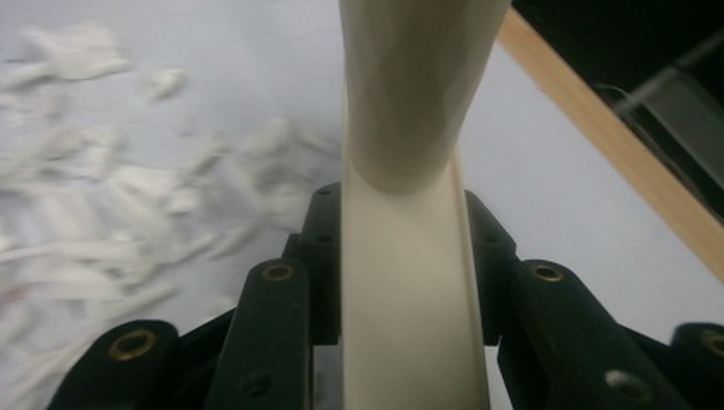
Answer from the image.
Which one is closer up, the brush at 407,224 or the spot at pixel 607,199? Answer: brush at 407,224
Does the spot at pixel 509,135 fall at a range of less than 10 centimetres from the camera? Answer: No.
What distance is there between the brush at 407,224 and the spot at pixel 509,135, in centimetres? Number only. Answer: 17.0
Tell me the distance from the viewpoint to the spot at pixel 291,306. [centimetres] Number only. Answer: 6.4
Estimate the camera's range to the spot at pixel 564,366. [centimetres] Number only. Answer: 5.1
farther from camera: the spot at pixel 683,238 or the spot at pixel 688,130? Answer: spot at pixel 688,130
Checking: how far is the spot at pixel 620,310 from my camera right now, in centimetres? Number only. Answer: 19.1
